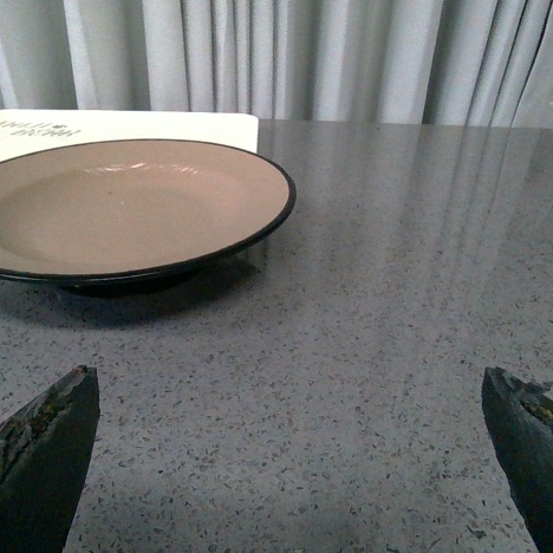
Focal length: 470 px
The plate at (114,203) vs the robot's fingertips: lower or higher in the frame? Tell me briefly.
In the frame, the plate at (114,203) appears higher than the robot's fingertips.
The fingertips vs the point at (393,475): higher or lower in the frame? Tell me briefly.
The fingertips are higher in the frame.
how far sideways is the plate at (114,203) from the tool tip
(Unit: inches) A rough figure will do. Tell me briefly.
4 inches left or so.
